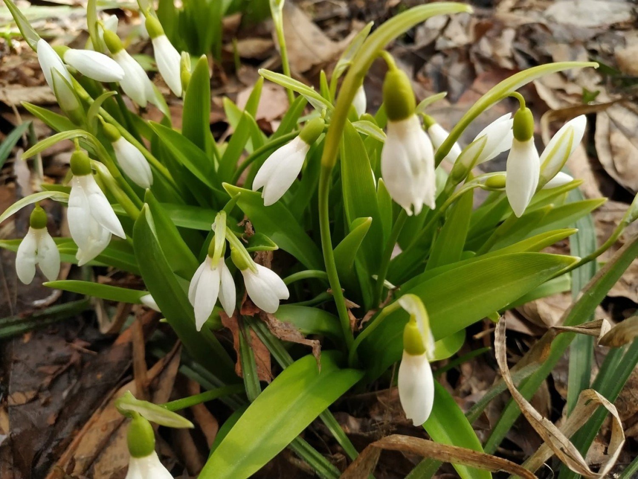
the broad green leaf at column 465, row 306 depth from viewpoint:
7.3 inches.
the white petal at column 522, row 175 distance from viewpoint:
6.4 inches.
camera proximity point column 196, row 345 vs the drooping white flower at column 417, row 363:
The drooping white flower at column 417, row 363.
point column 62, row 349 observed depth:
10.6 inches.
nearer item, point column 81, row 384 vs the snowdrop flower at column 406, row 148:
The snowdrop flower at column 406, row 148.
